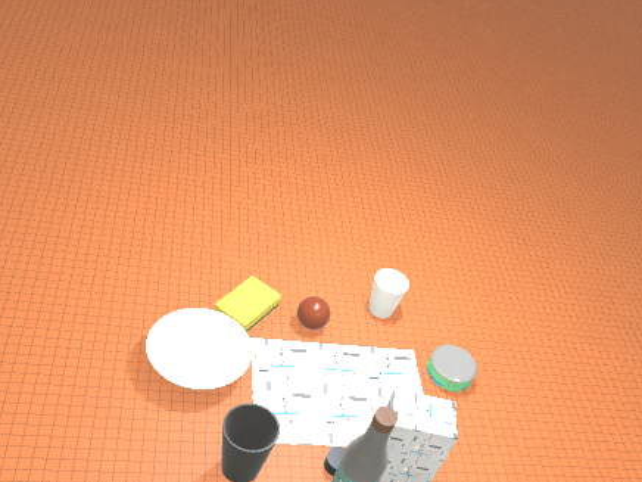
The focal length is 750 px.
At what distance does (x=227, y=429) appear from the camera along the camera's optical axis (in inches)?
42.03

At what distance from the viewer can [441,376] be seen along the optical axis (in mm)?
1291

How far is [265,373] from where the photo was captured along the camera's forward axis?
1.246 metres

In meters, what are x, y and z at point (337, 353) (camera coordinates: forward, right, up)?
(1.315, 0.030, -0.197)

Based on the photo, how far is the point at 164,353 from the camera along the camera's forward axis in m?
1.221

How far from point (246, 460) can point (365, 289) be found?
507 mm

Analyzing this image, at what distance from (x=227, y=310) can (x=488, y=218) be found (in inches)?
28.11

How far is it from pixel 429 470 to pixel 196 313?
0.462 metres

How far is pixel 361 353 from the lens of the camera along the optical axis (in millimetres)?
1327

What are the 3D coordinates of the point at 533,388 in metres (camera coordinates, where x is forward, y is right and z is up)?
(1.357, 0.392, -0.271)

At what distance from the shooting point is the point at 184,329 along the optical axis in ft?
4.135

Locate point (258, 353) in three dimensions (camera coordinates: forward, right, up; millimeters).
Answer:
(1276, -106, -190)

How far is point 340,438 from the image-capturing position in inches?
46.54

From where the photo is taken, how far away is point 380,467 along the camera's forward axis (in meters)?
0.984

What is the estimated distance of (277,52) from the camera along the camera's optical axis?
2.073m

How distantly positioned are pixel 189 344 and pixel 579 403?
71.3 centimetres
